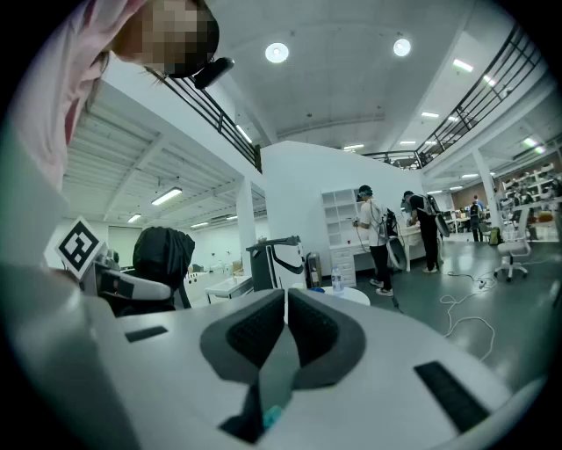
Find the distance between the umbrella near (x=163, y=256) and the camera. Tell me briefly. I'd say 0.15 m.
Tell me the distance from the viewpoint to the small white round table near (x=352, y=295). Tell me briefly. I'd estimate 0.73 m.
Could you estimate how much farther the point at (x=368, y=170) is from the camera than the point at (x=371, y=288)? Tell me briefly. Just about 0.79 m.
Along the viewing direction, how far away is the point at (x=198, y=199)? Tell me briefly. 3.25 m.
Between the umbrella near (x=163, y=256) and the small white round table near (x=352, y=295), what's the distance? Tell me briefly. Looks like 0.94 m.
